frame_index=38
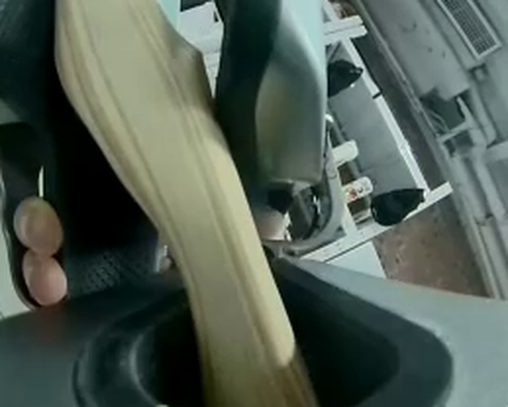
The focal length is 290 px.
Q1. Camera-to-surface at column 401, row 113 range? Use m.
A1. 2.01 metres

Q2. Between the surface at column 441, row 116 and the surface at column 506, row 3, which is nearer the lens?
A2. the surface at column 506, row 3

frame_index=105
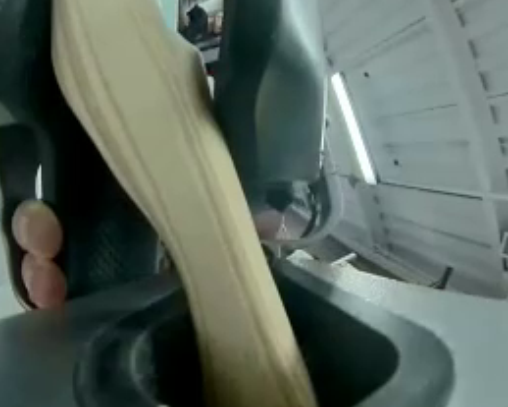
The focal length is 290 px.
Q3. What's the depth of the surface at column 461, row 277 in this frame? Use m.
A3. 2.71 metres

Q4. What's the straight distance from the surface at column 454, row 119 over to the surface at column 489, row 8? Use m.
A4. 0.94 metres

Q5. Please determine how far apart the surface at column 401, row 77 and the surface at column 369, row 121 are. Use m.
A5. 0.83 metres

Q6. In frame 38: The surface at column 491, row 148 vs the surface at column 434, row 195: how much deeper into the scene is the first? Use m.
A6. 0.34 metres

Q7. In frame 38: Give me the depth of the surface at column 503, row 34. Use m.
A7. 1.32 metres

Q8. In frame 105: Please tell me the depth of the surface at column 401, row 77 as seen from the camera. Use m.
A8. 2.41 metres

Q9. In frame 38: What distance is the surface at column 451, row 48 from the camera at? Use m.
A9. 1.48 metres

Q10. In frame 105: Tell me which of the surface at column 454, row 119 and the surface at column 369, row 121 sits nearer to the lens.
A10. the surface at column 454, row 119

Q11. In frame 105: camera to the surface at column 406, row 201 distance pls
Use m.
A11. 3.20 metres

